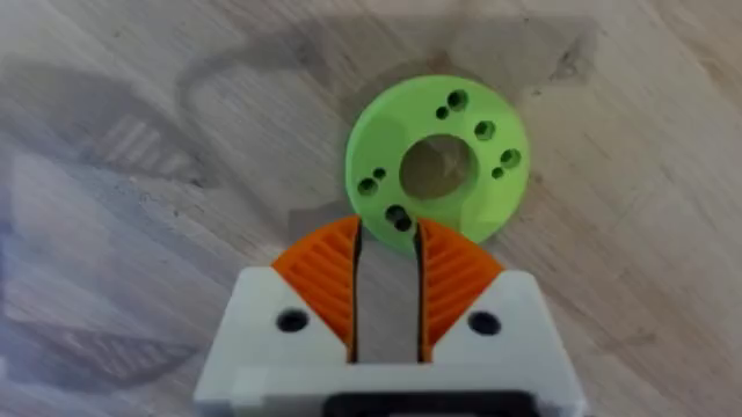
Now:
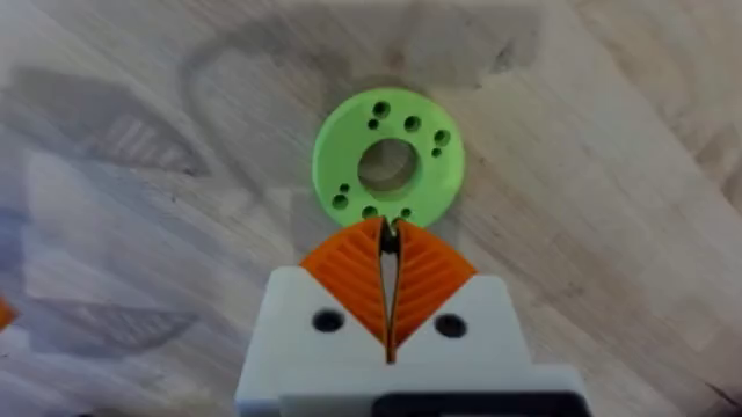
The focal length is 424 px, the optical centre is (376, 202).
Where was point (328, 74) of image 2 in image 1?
[361, 73]
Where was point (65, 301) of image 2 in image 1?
[51, 326]
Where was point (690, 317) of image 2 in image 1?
out of view
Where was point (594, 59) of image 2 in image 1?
[679, 62]
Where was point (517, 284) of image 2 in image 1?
[574, 328]
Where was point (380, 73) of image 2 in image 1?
[423, 73]
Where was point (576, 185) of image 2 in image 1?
[651, 213]
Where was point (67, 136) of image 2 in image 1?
[61, 136]
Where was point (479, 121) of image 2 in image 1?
[537, 132]
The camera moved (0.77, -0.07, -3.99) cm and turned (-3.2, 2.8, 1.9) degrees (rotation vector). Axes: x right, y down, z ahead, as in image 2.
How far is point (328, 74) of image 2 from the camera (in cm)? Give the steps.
In image 1: (361, 73)
Lens distortion: small
With the camera's turn undone = (361, 73) rotated by (3.2, -2.8, -1.9) degrees = (335, 47)
Disparity in y = 47 - 74 = -27 px
Pixels from centre = 47 - 202 = -155 px
Depth = (focal length * move down - pixels from centre * move ahead) / disparity = (424 * (-0.07) - (-155) * (-3.99)) / (-27) = (-29.68 - 618.45) / (-27) = -648.13 / (-27) = 24.0 cm
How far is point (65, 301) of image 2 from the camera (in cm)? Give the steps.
In image 1: (51, 326)
Lens distortion: small
With the camera's turn undone = (51, 326) rotated by (3.2, -2.8, -1.9) degrees = (26, 316)
Disparity in x = 26 - 65 = -39 px
Pixels from centre = 26 - 376 = -350 px
Depth = (focal length * move right - pixels from centre * move ahead) / disparity = (424 * 0.77 - (-350) * (-3.99)) / (-39) = (326.48 - 1396.5) / (-39) = -1070.02 / (-39) = 27.4 cm
